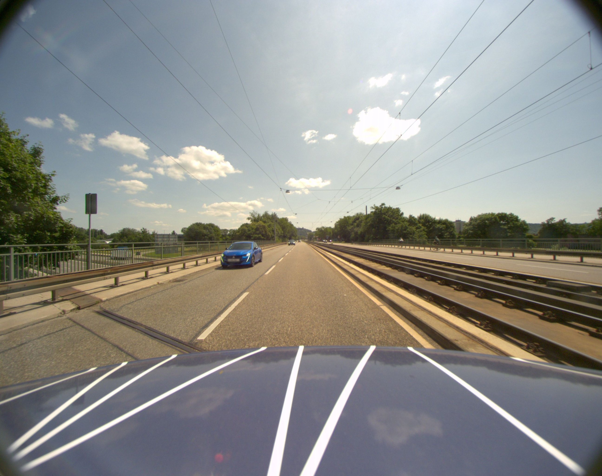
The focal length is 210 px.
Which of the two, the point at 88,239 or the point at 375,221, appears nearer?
the point at 88,239

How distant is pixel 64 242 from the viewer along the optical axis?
1049 centimetres

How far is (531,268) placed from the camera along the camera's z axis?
12.1 meters

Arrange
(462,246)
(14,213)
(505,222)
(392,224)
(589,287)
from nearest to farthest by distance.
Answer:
(589,287) < (14,213) < (462,246) < (392,224) < (505,222)

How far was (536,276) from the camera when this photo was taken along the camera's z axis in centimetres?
919

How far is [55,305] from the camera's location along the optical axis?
526 centimetres

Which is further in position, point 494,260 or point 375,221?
point 375,221

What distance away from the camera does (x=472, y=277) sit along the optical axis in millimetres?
8872

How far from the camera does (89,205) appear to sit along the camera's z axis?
9259 mm

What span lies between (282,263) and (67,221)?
1131 centimetres

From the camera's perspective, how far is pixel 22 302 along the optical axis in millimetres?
4324

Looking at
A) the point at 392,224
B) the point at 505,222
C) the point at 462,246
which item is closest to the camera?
the point at 462,246

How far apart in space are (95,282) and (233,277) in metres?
4.40

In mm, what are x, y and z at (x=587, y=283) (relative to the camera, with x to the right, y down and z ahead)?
(10569, 1598, 7842)

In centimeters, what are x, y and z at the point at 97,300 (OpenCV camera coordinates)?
(-566, 166, 585)

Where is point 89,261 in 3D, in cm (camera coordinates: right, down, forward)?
(-937, 95, 930)

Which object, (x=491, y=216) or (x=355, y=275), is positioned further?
(x=491, y=216)

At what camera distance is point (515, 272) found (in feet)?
34.1

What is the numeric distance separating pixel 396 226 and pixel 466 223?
147ft

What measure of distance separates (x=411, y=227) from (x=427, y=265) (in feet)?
144

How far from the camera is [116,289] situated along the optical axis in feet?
22.8

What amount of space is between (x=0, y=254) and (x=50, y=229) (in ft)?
6.18

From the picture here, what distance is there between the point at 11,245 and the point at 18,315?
19.4 feet
